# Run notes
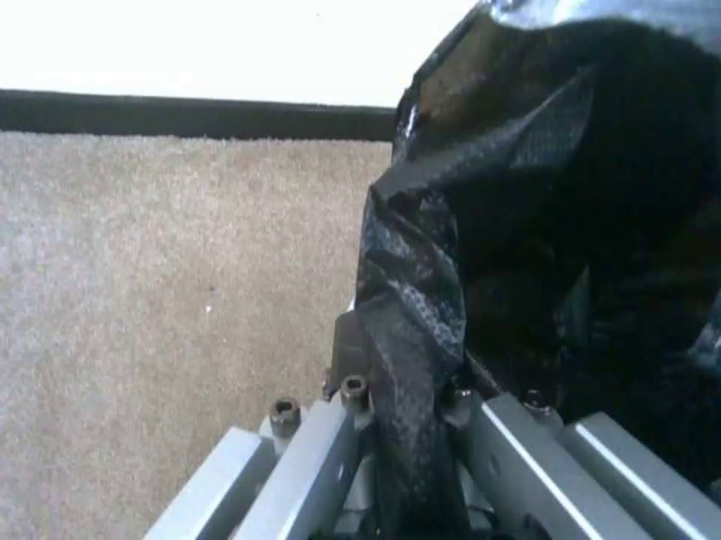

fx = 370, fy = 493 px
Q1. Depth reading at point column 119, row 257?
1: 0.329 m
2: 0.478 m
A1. 2: 0.478 m

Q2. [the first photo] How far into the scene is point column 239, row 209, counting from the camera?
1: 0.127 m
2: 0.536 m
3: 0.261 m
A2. 2: 0.536 m

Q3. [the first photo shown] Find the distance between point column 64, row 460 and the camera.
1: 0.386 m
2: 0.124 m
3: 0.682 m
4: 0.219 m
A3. 1: 0.386 m

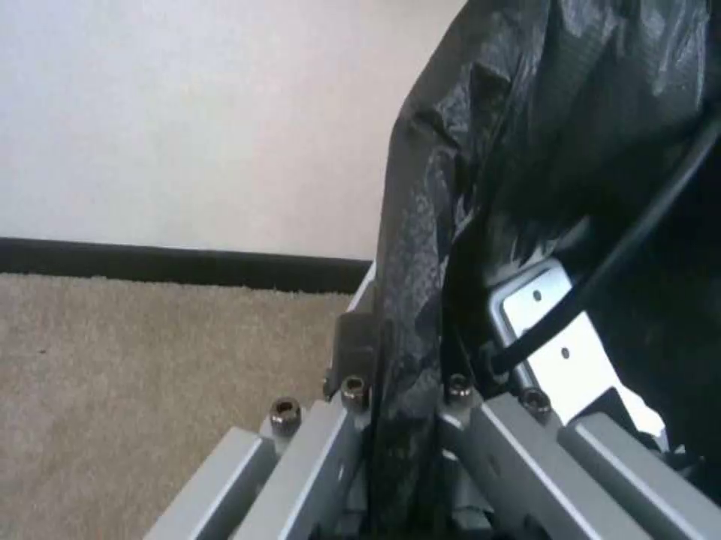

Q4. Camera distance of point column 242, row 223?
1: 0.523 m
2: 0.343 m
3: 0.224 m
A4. 1: 0.523 m

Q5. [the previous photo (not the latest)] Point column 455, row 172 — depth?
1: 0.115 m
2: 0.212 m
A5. 1: 0.115 m

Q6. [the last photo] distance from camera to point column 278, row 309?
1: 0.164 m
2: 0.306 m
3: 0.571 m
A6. 3: 0.571 m

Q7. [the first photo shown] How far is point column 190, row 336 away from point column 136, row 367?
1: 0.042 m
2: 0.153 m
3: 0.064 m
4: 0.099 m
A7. 3: 0.064 m

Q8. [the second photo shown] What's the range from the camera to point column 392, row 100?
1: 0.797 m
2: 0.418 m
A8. 2: 0.418 m

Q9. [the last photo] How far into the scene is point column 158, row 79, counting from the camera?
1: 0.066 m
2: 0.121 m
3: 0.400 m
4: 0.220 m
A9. 3: 0.400 m

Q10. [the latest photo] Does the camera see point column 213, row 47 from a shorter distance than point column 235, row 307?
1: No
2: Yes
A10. 2: Yes

